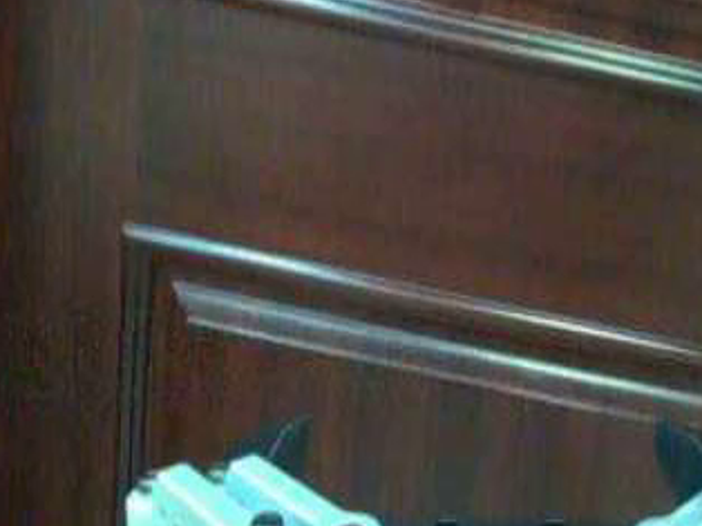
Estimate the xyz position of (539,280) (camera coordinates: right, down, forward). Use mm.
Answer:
(120, 9, 453)

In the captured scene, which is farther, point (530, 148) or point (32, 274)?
point (32, 274)

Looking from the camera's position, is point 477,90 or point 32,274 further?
point 32,274

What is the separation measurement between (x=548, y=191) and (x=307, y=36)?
6.50 inches

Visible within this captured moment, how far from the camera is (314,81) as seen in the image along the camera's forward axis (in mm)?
451

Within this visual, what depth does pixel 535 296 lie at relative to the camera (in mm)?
455

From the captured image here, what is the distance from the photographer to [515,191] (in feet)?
1.456

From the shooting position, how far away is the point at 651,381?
0.453m

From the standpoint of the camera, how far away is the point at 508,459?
0.481 m

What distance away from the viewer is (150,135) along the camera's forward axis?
0.474 m

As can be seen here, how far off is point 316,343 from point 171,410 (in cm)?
10.6

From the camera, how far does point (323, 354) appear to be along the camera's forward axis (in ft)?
1.597

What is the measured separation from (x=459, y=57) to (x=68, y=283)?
0.276m

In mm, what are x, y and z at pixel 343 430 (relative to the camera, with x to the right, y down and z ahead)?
(-4, 83, 496)

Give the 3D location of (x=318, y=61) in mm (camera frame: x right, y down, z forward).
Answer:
(-19, -93, 448)

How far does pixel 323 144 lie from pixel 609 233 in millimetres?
184

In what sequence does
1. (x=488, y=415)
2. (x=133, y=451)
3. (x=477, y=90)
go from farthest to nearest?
(x=133, y=451)
(x=488, y=415)
(x=477, y=90)

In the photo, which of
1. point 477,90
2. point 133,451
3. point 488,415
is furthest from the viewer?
point 133,451

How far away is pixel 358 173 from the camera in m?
0.458

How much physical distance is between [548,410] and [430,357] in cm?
8.2

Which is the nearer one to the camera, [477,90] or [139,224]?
[477,90]

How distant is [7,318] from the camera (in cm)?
51.2

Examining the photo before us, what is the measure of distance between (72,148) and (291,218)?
5.57 inches
